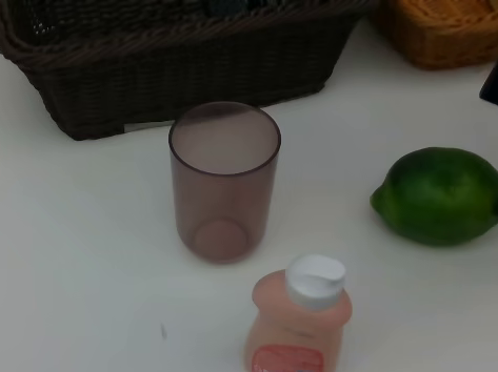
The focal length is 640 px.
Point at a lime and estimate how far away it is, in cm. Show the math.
Pixel: (441, 195)
Edge pixels: (436, 147), (436, 246)
Apparent size = 246 − 147 = 99 px
True size ≈ 6.8 cm
Distance from the camera = focal length × true size ÷ apparent size = 640 × 6.8 ÷ 99 = 44.0 cm
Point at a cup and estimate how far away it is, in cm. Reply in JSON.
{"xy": [224, 179], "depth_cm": 37.2}
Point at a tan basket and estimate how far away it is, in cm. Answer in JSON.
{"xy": [452, 26], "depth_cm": 52.9}
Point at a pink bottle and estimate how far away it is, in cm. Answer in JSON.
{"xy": [299, 325], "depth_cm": 32.6}
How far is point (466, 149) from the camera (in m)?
0.529
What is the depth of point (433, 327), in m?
0.424
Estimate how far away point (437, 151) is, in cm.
44.0
